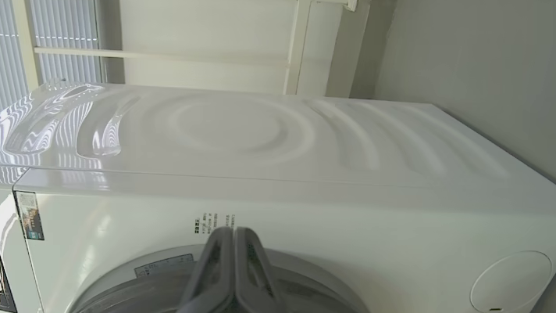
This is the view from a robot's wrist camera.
Input: Does the camera see the spot at 348,116 from a shorter distance than the spot at 347,52?
Output: yes
Input: Estimate the distance between the camera and the spot at 79,92.
Output: approx. 24.8 in
Input: Compute the depth of the spot at 547,289 in camera coordinates.
Output: approx. 19.9 in
Input: I'd like the distance from the camera to the spot at 480,144.
Output: approx. 23.0 in
Input: The spot at 201,30: less than 80 in from camera?
Output: yes
Input: I want to know how far the spot at 146,106 is from the camera.
Output: approx. 23.4 in
